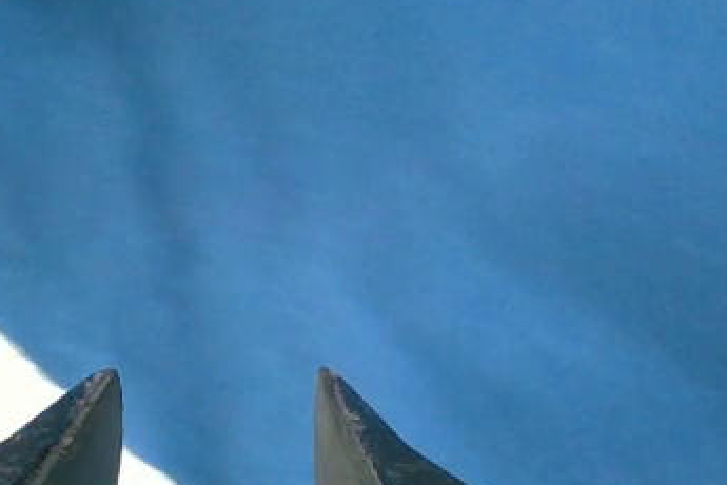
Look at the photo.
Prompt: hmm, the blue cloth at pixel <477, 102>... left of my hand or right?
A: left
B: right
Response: B

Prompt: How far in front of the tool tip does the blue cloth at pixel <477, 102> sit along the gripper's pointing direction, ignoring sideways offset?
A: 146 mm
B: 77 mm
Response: B

